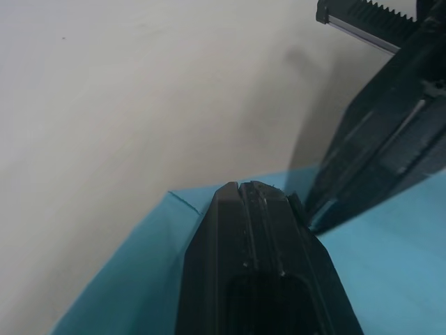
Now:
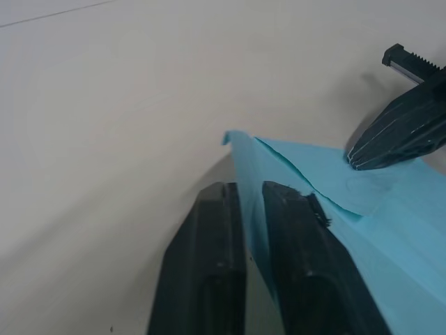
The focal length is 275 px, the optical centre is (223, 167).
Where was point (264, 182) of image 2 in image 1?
moved
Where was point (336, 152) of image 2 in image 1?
[277, 180]
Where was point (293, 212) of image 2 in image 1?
on the gripper
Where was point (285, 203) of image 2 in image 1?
on the gripper
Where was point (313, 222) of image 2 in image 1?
on the gripper
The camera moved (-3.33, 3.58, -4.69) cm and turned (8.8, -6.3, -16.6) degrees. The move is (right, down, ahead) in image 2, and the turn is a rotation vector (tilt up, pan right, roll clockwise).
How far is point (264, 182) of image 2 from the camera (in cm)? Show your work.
Match in image 1: it moved, so can't triangulate
Depth ≈ 8.8 cm
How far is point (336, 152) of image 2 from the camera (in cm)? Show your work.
Match in image 1: (277, 180)
Lens distortion: small
With the camera's turn undone = (277, 180) rotated by (-8.8, 6.3, 16.6) degrees = (298, 244)
Disparity in y = 244 - 152 = 92 px
Pixels from centre = 244 - 167 = 77 px
Depth = (focal length · move down - pixels from centre · move ahead) / disparity = (275 · 3.58 - 77 · (-4.69)) / 92 = (984.5 - (-361.13)) / 92 = 1345.63 / 92 = 14.6 cm
